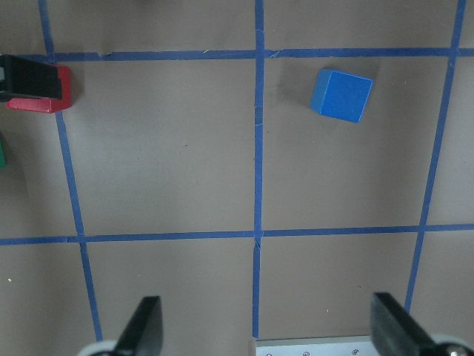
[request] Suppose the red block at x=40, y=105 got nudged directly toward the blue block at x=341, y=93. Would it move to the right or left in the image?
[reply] Right
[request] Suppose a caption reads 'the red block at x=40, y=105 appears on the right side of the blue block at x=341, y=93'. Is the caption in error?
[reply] Yes
